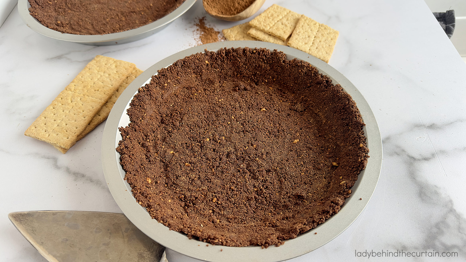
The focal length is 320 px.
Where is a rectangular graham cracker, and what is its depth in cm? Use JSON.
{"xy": [80, 102], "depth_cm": 31.9}
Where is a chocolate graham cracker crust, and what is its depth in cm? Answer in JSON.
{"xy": [241, 146], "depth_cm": 29.8}
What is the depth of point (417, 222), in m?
0.265
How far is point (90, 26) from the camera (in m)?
0.376
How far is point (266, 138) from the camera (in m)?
0.302
